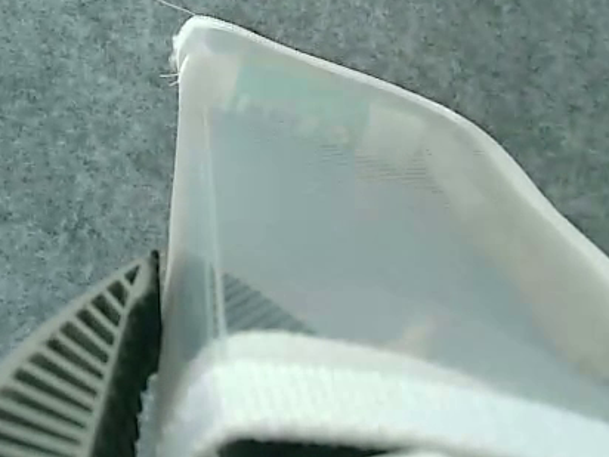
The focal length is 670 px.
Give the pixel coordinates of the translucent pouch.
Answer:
(385,197)

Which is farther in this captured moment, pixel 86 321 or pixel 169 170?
pixel 169 170

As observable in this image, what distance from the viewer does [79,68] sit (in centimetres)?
25.6

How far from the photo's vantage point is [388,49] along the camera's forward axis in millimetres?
292

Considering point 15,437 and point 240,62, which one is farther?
point 240,62

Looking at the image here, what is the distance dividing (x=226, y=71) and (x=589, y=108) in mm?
172

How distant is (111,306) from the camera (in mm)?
120

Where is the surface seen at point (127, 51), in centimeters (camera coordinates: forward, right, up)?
(26.1, -7.1, 7.2)

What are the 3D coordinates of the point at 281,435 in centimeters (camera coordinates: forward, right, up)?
(9.0, -0.3, -2.7)

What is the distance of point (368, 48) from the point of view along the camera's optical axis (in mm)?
290

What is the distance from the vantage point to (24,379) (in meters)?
0.098

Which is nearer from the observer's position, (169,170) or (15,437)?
(15,437)

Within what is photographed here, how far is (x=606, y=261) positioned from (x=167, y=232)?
0.192m

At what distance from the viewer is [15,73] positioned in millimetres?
250

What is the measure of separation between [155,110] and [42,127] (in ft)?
0.149

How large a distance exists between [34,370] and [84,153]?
173 millimetres

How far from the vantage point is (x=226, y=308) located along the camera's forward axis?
115mm

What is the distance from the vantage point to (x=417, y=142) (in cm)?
28.8

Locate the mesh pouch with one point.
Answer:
(385, 227)
